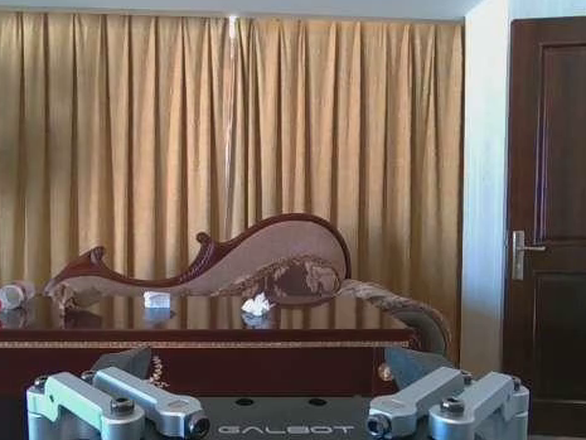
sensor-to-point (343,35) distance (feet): 11.0
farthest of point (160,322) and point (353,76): point (353,76)
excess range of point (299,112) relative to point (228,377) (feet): 7.4
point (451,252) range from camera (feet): 11.2
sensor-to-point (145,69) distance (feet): 10.3
